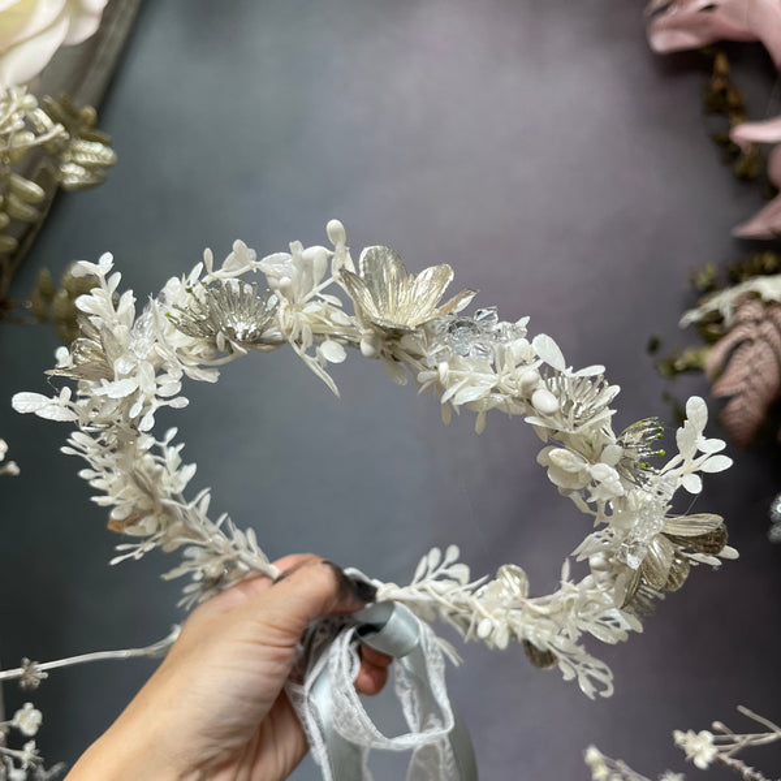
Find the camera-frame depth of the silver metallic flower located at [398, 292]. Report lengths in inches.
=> Around 15.5 in.
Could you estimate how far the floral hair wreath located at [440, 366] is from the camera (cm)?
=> Around 38.7 cm.
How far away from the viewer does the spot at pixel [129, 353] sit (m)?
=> Around 0.418 m.
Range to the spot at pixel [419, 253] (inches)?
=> Around 22.3 in.
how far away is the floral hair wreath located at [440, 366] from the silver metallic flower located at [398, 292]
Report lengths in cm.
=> Around 2.9 cm.
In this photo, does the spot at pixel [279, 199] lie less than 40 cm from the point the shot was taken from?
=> Nope.
